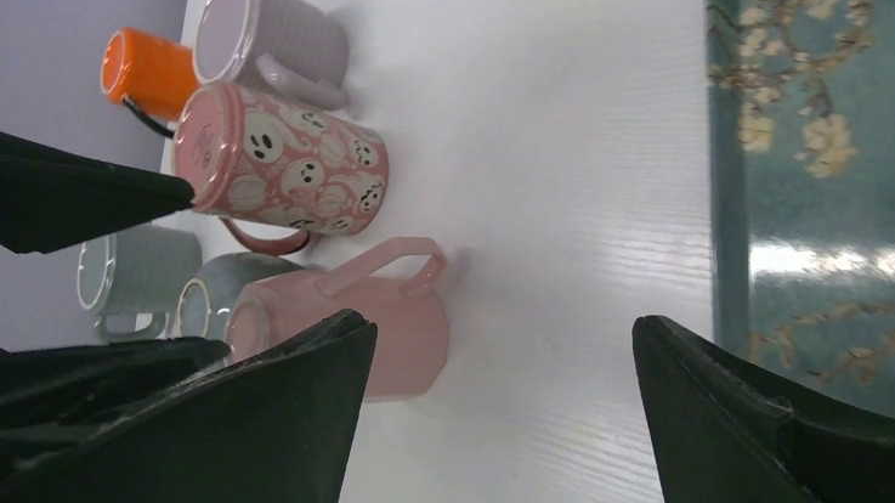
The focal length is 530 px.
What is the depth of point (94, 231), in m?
0.229
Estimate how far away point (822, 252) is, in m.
0.212
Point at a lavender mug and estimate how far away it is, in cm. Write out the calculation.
Pixel: (270, 40)
Edge pixels: (200, 20), (348, 52)
Apparent size = sqrt((348 - 200)^2 + (52 - 20)^2) = 151 px
Physical size: about 11.7 cm
Distance from the camera = focal length * physical size / apparent size = 530 * 11.7 / 151 = 41.1 cm
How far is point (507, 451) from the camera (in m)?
0.301
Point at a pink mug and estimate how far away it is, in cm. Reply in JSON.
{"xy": [284, 165], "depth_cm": 32.9}
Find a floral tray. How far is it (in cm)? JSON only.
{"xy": [870, 60], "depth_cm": 20.8}
